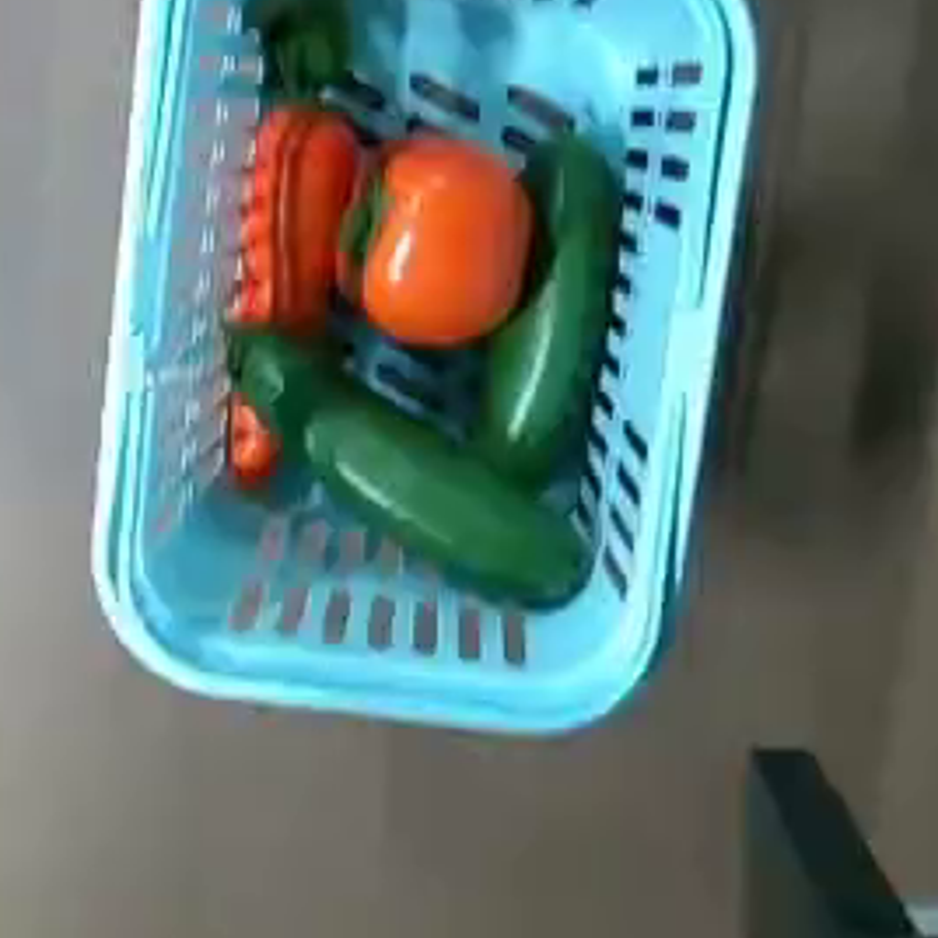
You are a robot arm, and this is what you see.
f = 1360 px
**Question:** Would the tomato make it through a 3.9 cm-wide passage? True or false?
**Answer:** false

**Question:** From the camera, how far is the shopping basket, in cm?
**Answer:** 49.4 cm

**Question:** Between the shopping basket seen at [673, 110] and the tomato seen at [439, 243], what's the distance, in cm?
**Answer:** 10.0 cm

